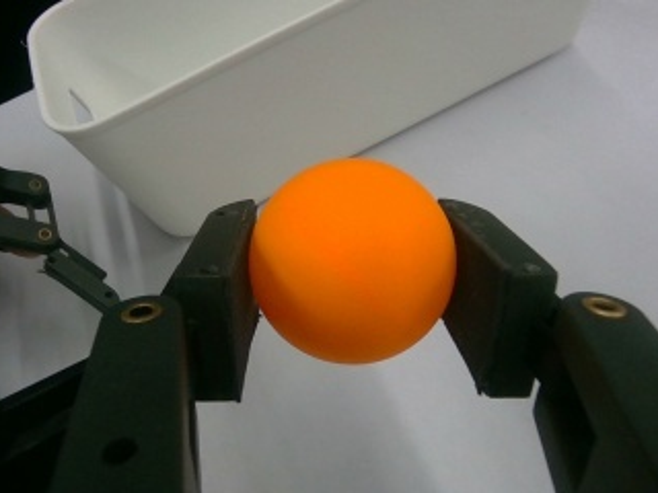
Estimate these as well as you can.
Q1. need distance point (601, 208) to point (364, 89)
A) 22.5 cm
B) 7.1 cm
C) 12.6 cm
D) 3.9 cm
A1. C

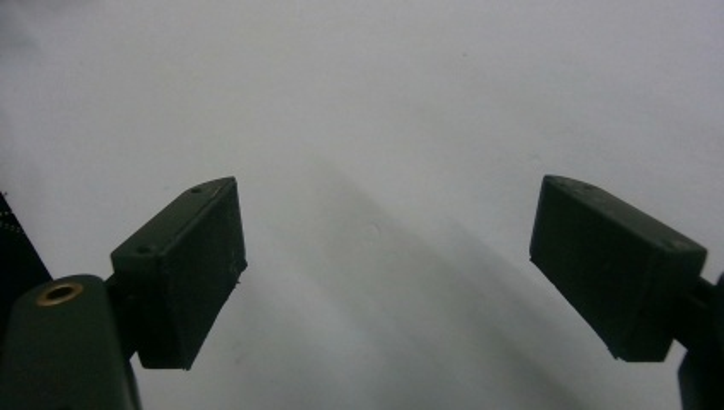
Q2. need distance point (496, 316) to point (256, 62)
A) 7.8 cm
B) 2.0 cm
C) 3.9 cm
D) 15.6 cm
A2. D

